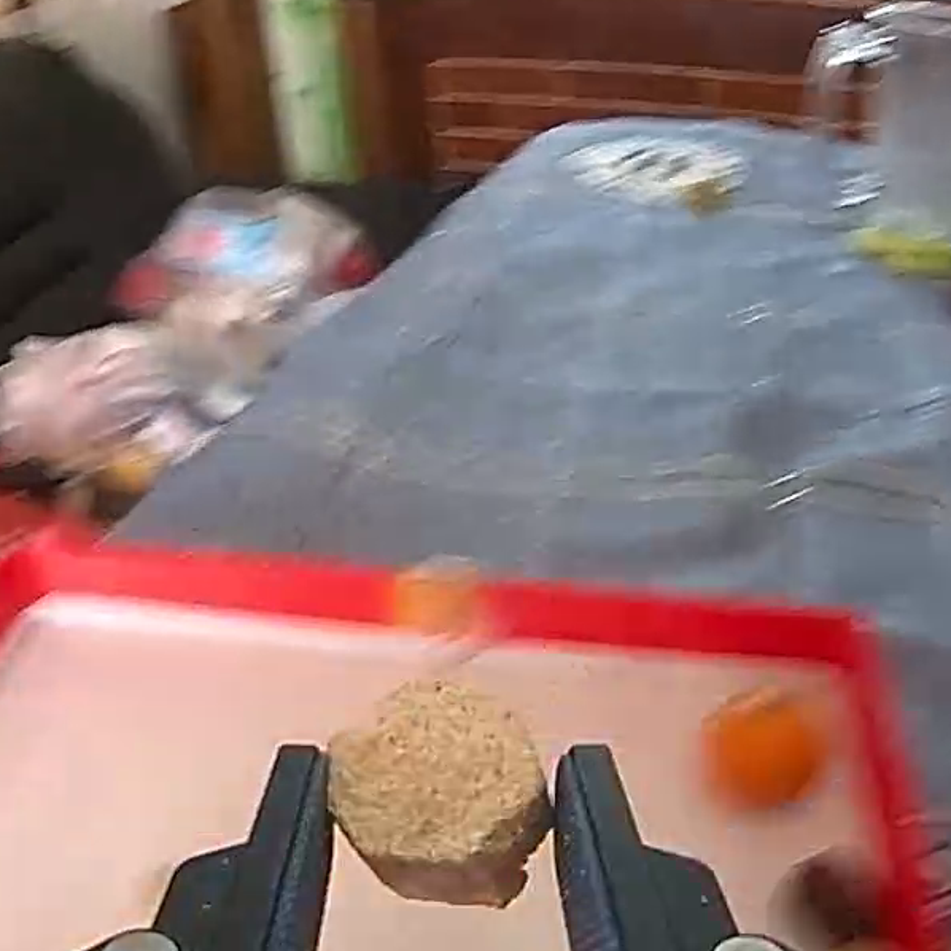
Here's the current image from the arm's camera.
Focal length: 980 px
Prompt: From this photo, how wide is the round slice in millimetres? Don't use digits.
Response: twenty-six millimetres

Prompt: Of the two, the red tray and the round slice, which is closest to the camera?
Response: the round slice

